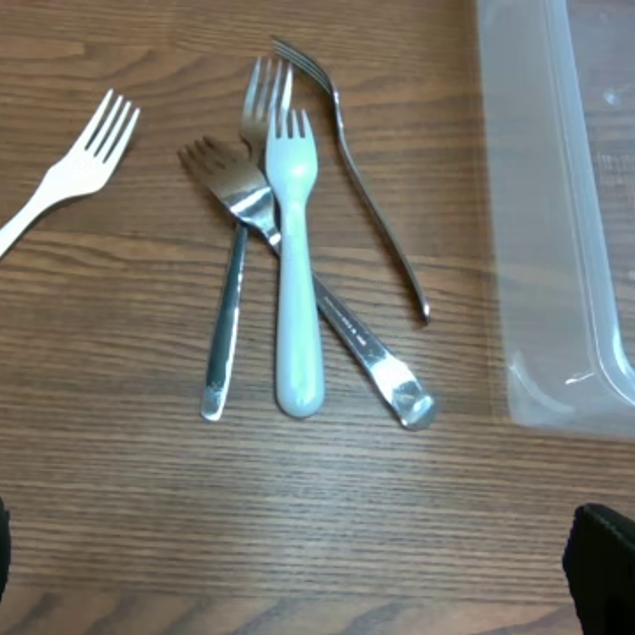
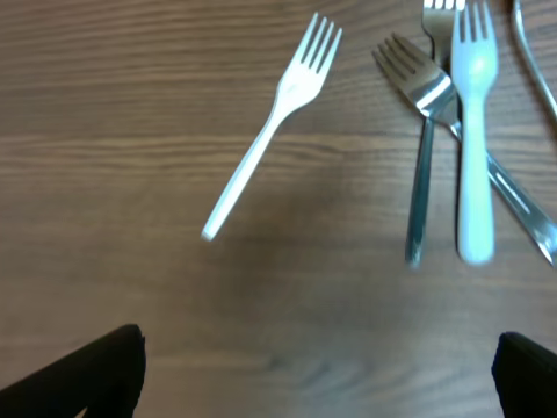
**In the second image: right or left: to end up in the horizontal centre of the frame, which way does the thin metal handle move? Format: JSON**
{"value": "left"}

